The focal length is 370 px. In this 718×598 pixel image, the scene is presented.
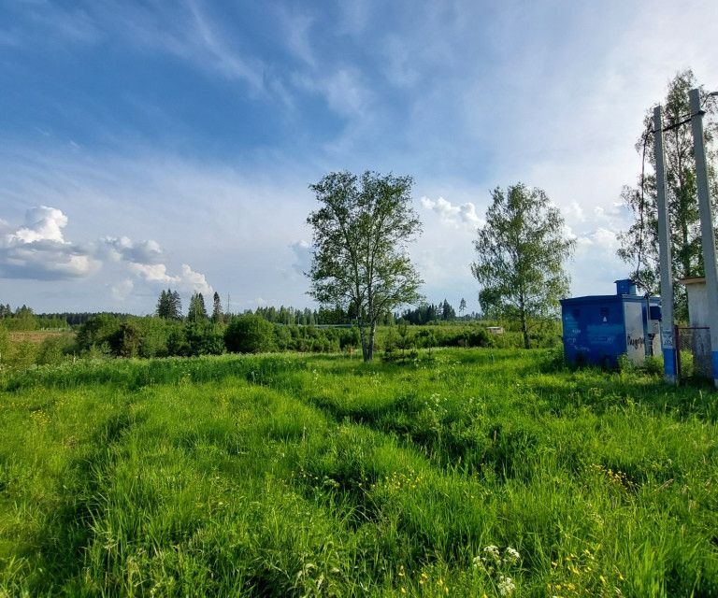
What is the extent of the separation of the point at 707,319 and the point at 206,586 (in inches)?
548

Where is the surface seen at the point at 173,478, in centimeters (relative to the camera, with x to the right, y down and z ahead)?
(-205, 199, 414)

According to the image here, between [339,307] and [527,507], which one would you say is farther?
[339,307]

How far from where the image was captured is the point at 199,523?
11.4ft

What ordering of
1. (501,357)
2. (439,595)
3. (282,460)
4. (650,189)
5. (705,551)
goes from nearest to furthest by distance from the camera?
(439,595) → (705,551) → (282,460) → (501,357) → (650,189)

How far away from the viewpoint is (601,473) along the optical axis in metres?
4.43

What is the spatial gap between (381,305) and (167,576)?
23027mm

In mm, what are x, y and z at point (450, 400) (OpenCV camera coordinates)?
(1937, 2155, 7941)

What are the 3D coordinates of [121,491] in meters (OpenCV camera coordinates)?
(-2.50, 2.02, 3.93)

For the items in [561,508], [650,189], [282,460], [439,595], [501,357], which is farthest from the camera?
[650,189]

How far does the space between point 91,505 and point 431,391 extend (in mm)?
6960

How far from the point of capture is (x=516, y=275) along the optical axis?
2806 centimetres

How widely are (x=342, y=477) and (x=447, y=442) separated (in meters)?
2.03

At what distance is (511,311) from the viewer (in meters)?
28.4

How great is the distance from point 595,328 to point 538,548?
13.7m

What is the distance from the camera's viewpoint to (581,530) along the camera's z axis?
10.7ft

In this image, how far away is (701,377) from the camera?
1020 cm

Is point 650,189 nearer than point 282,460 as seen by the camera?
No

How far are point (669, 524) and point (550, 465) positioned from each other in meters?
1.52

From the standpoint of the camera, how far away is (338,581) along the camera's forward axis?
2818 millimetres

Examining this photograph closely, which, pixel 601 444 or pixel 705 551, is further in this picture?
pixel 601 444

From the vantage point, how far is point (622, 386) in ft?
32.0

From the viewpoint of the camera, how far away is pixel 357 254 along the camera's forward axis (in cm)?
2534
